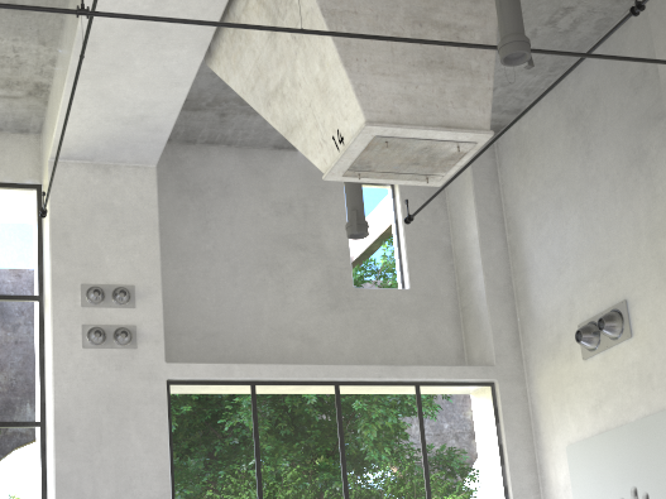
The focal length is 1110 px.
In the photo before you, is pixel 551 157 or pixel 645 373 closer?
pixel 645 373

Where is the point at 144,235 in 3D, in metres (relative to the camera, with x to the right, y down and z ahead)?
(-2.42, -0.18, 14.22)

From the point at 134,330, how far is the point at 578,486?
5878mm

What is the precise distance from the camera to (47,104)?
47.1 ft

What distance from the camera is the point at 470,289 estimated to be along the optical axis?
52.7 feet

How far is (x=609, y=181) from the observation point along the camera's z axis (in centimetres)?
1382

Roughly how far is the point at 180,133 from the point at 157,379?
3734 millimetres

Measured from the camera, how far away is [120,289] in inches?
540

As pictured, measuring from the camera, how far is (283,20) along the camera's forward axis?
10.6 meters

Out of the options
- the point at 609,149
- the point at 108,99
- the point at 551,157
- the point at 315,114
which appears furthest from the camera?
the point at 551,157

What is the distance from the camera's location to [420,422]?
48.1ft

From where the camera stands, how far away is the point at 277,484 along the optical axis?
30.0m

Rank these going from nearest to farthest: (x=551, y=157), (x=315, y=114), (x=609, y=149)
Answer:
(x=315, y=114)
(x=609, y=149)
(x=551, y=157)

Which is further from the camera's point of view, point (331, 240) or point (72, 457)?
point (331, 240)

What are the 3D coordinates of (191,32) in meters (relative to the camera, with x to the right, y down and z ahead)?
(-1.48, -2.25, 11.75)

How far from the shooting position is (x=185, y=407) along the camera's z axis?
105ft

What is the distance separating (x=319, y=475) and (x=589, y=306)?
21.9 meters

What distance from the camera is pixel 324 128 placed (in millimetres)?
10371

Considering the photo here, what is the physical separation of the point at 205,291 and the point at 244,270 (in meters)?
0.65

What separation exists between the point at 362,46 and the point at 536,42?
4.89 meters

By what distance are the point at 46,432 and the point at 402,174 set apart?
6.51 meters

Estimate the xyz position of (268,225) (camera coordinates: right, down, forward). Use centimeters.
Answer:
(-92, -33, 1577)

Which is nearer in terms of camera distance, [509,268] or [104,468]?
[104,468]
